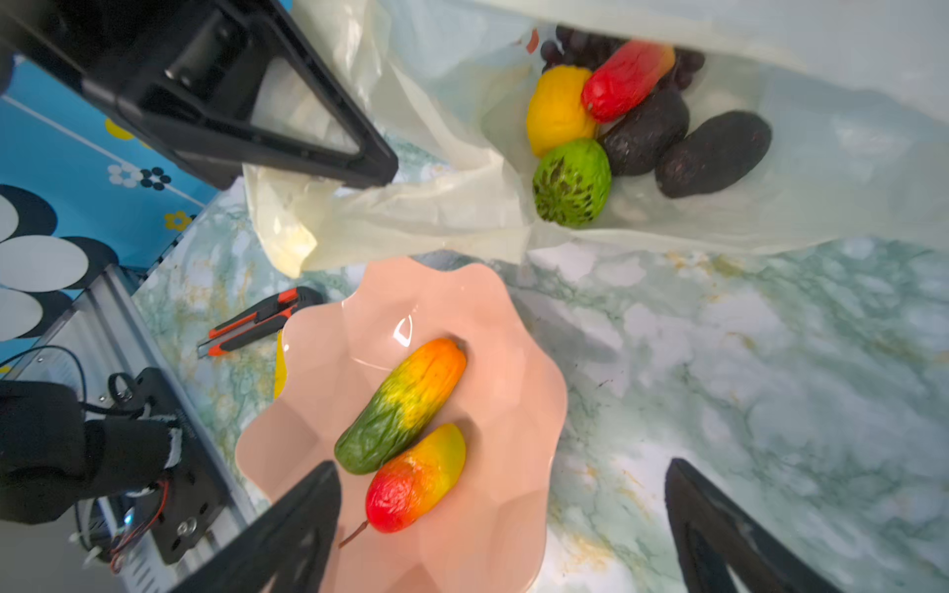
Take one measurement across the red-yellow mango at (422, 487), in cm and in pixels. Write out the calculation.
Physical size ≈ 4.2 cm
Opposite edges: (399, 455), (435, 505)
Size in the image = √((435 − 399)² + (505 − 455)²) = 62 px
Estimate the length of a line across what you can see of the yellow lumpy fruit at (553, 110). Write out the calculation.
Physical size ≈ 5.1 cm
Opposite edges: (527, 114), (584, 107)
Size in the image = √((584 − 527)² + (114 − 107)²) = 57 px
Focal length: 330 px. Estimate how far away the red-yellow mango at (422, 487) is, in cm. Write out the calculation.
Distance from the camera = focal length × physical size / size in the image = 330 × 4.2 / 62 = 22.4 cm
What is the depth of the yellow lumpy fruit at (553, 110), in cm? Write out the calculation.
Distance from the camera = focal length × physical size / size in the image = 330 × 5.1 / 57 = 29.5 cm
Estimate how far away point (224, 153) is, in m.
0.130
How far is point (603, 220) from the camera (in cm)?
31.4
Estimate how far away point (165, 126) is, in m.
0.119
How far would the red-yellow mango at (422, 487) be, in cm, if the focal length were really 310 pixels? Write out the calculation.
Distance from the camera = focal length × physical size / size in the image = 310 × 4.2 / 62 = 21.0 cm
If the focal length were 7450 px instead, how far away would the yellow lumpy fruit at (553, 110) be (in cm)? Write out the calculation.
Distance from the camera = focal length × physical size / size in the image = 7450 × 5.1 / 57 = 666.6 cm
